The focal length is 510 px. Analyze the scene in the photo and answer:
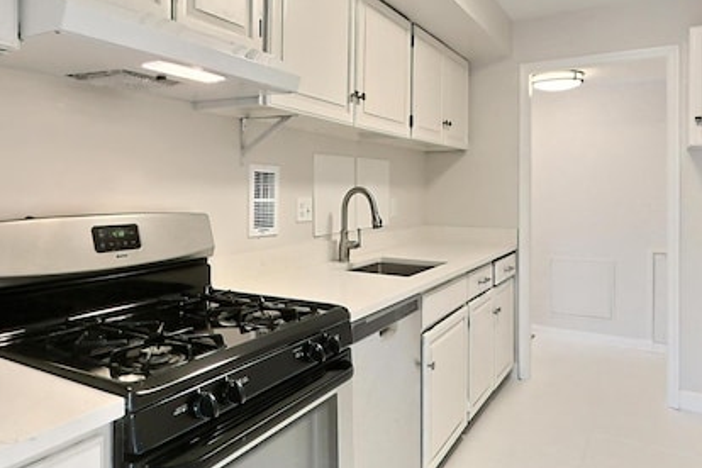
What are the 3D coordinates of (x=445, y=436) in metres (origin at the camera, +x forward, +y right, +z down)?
(2.26, 0.40, 0.85)

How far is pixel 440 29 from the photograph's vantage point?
274 cm

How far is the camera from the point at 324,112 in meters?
1.92

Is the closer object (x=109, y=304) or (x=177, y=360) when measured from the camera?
(x=177, y=360)

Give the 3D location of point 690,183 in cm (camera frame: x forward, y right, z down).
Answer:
(292, 195, -29)

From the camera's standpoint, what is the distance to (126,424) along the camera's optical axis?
918mm

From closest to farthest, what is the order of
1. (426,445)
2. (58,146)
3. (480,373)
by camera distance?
(58,146), (426,445), (480,373)

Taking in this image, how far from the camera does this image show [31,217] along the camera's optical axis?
1351 millimetres

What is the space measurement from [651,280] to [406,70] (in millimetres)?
2867

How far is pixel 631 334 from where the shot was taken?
4.18 metres

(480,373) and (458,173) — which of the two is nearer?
(480,373)

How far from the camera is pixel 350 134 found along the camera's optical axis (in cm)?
247

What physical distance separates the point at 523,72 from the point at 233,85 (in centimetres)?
245

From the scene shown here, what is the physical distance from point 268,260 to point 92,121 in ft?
2.90

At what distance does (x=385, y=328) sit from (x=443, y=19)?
167 centimetres

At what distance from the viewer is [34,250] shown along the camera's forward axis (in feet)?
4.18

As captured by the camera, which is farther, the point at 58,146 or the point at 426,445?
the point at 426,445

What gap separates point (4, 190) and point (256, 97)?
0.72 m

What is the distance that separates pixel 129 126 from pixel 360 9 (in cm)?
109

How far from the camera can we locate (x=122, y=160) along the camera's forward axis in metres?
1.58

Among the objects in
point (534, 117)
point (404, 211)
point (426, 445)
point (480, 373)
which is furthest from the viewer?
point (534, 117)

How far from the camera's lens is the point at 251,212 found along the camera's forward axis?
2.05 m

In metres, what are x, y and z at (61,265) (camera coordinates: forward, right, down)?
(1.33, -0.74, 0.08)
